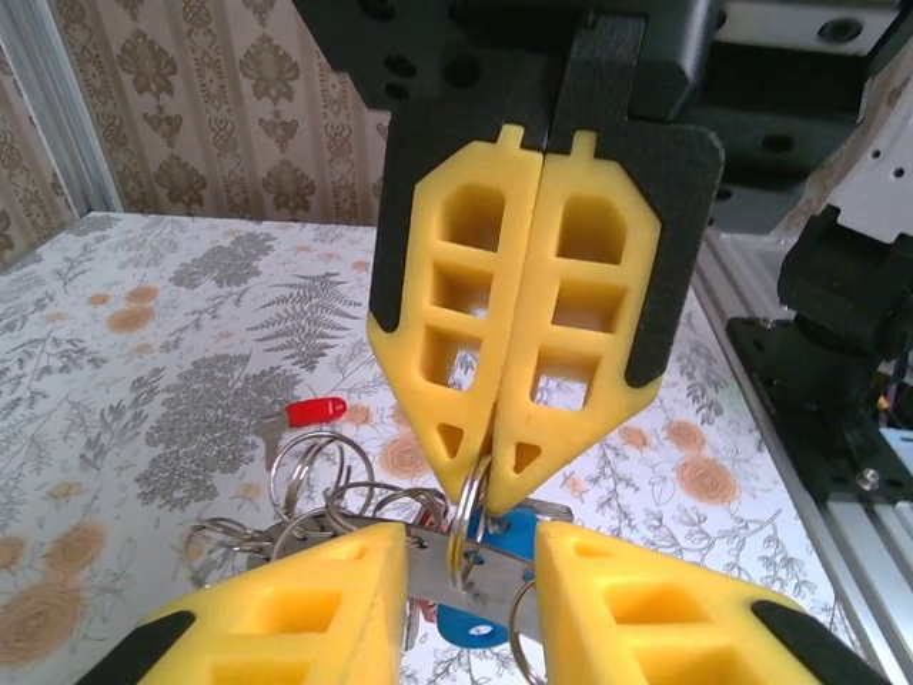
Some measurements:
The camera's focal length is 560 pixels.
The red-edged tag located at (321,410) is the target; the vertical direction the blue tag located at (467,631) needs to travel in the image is up.
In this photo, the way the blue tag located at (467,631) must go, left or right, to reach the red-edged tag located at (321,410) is left.
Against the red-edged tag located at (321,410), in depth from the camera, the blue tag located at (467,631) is closer.
